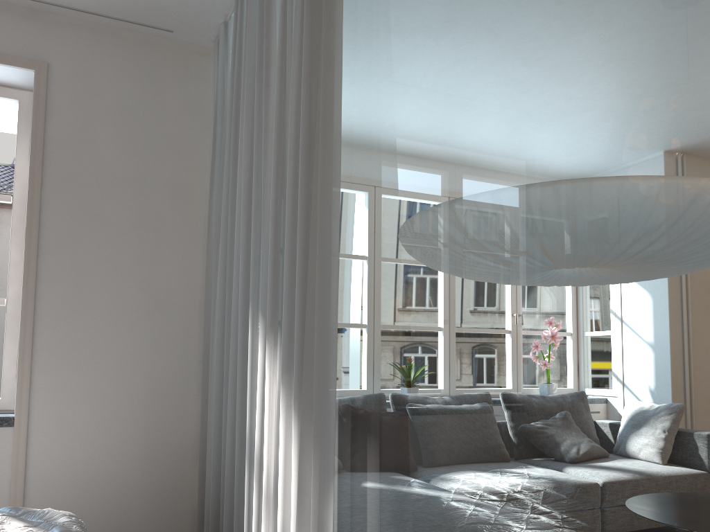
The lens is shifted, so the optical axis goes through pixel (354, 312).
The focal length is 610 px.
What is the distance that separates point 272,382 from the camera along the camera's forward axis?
2.02 metres

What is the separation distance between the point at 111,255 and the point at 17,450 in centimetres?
102

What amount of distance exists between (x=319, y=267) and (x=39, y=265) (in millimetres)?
1922

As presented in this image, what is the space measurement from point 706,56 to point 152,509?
3032mm

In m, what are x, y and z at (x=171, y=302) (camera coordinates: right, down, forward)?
(-0.96, -0.05, 3.19)

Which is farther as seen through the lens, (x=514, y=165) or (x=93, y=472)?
(x=93, y=472)

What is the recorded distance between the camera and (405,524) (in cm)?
141

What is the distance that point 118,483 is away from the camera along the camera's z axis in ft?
9.92

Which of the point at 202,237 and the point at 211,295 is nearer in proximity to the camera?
the point at 211,295

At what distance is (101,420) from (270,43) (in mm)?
1935

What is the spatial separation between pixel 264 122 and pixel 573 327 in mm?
1650

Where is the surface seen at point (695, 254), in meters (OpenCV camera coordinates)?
(0.43, -0.07, 0.78)

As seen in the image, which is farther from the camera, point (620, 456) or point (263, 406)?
point (263, 406)

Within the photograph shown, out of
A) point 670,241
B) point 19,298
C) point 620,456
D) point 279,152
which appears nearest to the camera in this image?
point 670,241

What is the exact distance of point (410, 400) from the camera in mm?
1420

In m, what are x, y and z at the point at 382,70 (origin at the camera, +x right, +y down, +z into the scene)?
(0.07, -0.64, 1.63)

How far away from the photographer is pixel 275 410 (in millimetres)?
2019

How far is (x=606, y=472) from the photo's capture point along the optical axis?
0.89 meters

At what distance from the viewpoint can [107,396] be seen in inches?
119

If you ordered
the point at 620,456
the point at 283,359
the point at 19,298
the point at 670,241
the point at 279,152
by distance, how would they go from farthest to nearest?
the point at 19,298, the point at 279,152, the point at 283,359, the point at 620,456, the point at 670,241

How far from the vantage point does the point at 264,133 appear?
89.5 inches

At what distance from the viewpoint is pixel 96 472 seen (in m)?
2.99

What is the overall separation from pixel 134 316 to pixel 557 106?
2.57 meters
